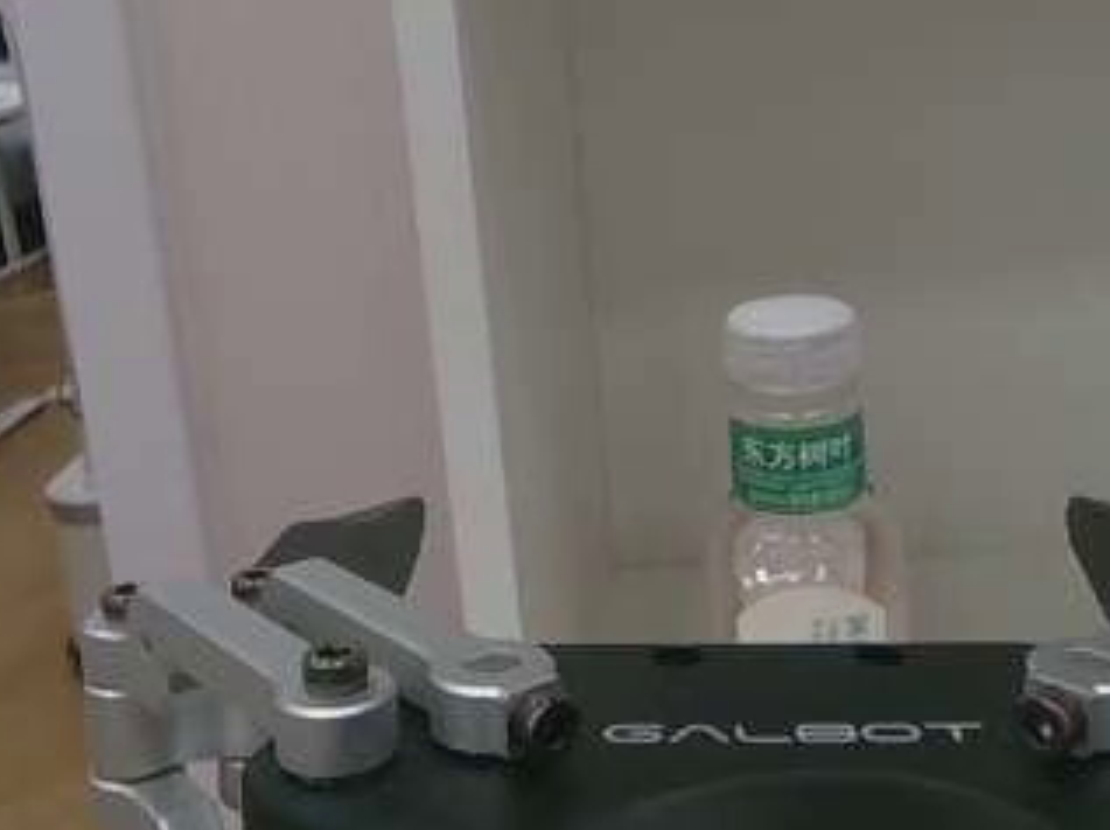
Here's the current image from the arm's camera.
Q1. What's the green label @ (793,467)'s width?
Options: 1.7in | 1.1in
A1. 1.1in

Q2. Roughly how long would you say the green label @ (793,467) is?
Options: 2.5in | 1.6in
A2. 1.6in

Q3. Judging from the image, how far is the green label @ (793,467) from the bottle @ (807,548)?
Options: 1.8in | 5.7in | 3.2in | 1.0in
A3. 1.0in

